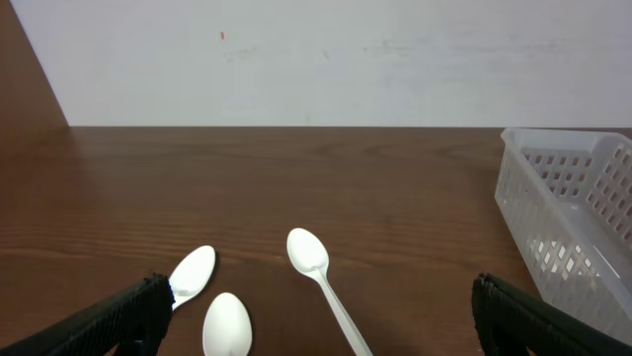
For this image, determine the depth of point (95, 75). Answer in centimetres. I'd estimate 58.3 centimetres.
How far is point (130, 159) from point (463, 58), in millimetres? They're about 575 millimetres apart.
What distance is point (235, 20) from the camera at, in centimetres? Estimated at 52.3 centimetres.
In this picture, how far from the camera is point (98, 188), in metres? Close to 0.447 metres.
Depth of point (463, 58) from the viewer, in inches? The camera is 21.1 inches from point (463, 58).
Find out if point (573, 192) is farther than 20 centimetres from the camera Yep.
